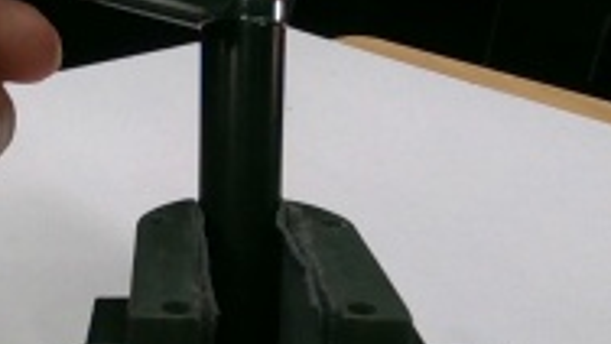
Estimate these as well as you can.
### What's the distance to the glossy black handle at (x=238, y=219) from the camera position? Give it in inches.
3.5 inches

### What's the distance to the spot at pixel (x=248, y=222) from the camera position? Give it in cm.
8.8 centimetres

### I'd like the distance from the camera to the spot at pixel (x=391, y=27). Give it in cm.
158.3 centimetres

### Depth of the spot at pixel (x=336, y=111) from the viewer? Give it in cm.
46.3 centimetres

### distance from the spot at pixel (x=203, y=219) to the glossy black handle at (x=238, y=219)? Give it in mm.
5 millimetres

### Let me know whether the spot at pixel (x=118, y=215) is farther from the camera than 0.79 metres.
no

